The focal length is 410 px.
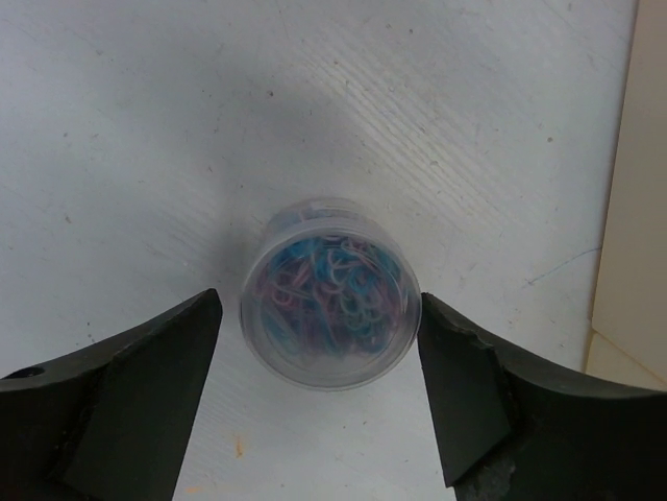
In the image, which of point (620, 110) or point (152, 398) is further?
point (620, 110)

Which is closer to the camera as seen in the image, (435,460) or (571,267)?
(571,267)

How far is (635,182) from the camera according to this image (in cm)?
16.1

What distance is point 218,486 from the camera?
217mm

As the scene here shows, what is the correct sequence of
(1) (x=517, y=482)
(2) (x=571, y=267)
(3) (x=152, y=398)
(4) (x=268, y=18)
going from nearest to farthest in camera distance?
(1) (x=517, y=482)
(3) (x=152, y=398)
(4) (x=268, y=18)
(2) (x=571, y=267)

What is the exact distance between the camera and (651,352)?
15.8 cm

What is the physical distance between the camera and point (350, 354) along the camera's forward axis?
0.459ft

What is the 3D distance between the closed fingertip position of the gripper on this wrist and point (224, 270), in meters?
0.052

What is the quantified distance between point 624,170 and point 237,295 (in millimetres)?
172

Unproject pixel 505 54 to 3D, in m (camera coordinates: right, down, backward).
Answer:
(0.067, -0.079, -0.158)

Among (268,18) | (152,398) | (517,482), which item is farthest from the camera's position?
(268,18)

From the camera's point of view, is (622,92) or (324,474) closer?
(622,92)

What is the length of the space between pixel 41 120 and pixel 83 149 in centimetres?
1.8

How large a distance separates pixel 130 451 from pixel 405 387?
0.472ft

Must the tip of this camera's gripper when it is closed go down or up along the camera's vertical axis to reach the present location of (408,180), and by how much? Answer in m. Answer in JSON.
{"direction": "up", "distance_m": 0.049}

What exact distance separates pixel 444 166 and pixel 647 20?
88 millimetres

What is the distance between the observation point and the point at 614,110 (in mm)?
166

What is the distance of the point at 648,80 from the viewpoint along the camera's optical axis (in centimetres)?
15.1

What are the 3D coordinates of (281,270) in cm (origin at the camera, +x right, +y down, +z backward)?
(-1.7, 0.5, -13.3)

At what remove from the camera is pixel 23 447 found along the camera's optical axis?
5.8cm

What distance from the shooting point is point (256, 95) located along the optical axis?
0.158 meters

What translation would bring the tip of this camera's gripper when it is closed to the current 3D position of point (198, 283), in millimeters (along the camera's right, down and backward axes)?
(-54, -5, -31)

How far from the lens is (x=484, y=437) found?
8.4cm

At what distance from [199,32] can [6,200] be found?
10.4cm

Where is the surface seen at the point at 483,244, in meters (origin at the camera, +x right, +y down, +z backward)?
(0.067, -0.005, -0.182)

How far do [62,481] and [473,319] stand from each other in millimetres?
169

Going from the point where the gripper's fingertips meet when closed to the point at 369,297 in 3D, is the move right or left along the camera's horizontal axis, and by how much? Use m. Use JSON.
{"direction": "right", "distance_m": 0.018}
